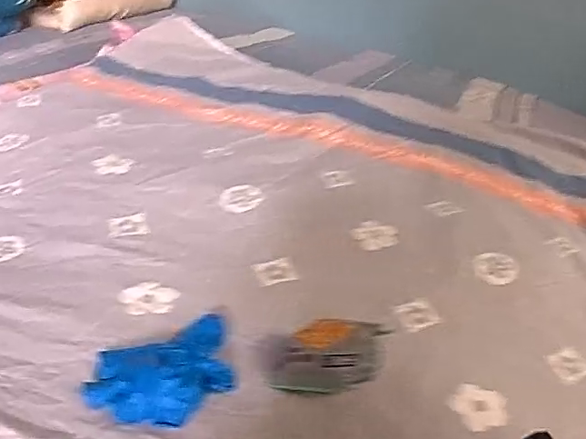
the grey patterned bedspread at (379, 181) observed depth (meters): 0.674
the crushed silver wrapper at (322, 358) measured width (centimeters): 5.2
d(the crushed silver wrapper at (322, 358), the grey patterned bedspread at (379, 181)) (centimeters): 35.2
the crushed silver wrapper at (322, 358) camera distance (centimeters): 38.5
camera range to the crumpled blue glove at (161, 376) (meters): 0.348
